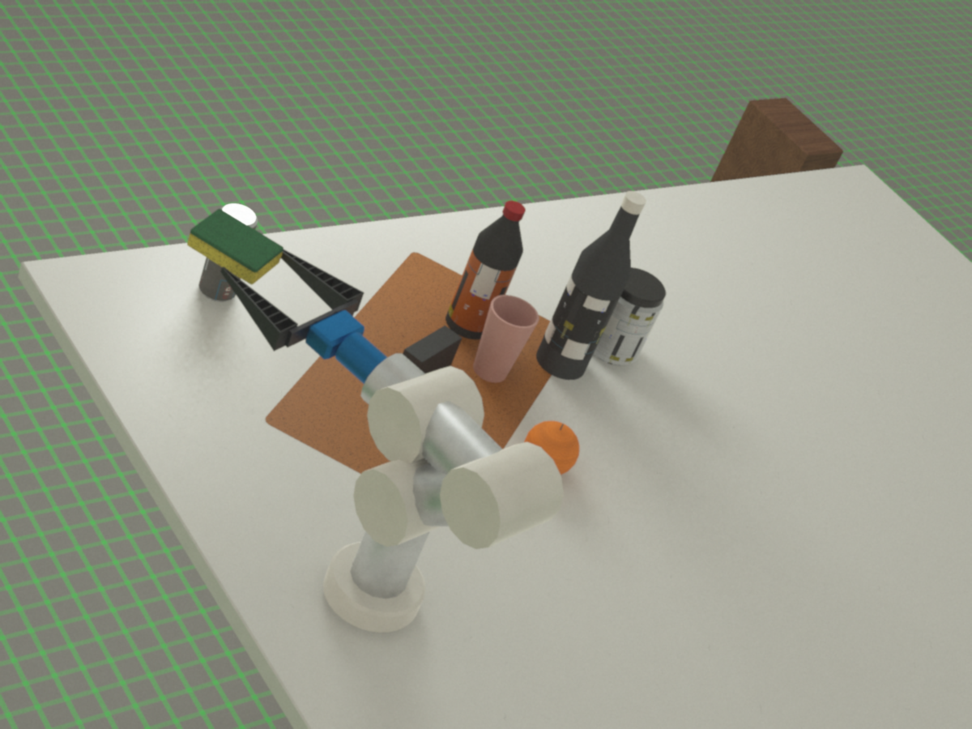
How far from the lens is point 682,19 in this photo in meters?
5.406

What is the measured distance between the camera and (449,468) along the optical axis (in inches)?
72.48

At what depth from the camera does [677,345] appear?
263.8cm

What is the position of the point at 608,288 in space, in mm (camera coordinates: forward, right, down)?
(2377, 170, -105)

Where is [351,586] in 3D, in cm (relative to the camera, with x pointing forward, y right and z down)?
(198.4, -15.5, 25.7)

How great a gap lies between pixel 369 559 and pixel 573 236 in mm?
967

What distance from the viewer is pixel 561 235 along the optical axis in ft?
9.090

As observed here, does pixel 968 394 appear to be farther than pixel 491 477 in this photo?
Yes

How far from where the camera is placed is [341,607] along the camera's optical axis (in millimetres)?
1978

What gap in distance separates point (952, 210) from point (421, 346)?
3060 millimetres

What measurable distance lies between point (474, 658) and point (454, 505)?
28.3 cm

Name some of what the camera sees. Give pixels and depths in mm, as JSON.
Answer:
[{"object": "sponge", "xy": [235, 246], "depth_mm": 2028}, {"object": "cup", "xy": [504, 336], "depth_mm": 2358}]

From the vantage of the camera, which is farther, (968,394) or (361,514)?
(968,394)

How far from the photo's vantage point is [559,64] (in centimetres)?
490.6

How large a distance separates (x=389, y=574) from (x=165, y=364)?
469mm

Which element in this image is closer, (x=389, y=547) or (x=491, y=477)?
(x=491, y=477)

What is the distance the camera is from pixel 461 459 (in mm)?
1831

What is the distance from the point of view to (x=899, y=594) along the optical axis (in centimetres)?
235.3
